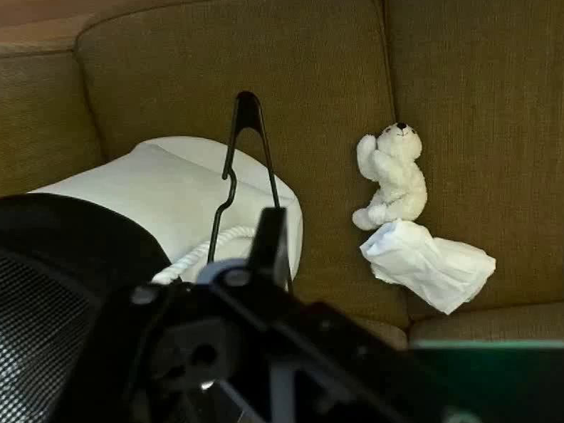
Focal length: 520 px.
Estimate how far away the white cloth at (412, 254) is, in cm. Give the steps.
Real size ~ 19.3 cm
Edge pixels: (373, 234), (480, 290)
Apparent size = sqrt((480 - 373)**2 + (290 - 234)**2) = 121 px
Distance from the camera = focal length * real size / apparent size = 520 * 19.3 / 121 = 82.9 cm
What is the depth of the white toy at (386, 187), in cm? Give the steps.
Real size ~ 14.3 cm
Edge pixels: (382, 133), (390, 221)
Apparent size = sqrt((390 - 382)**2 + (221 - 133)**2) = 88 px
Distance from the camera = focal length * real size / apparent size = 520 * 14.3 / 88 = 84.5 cm
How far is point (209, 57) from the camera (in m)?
0.866
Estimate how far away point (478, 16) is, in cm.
76.2
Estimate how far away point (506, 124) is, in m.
0.798
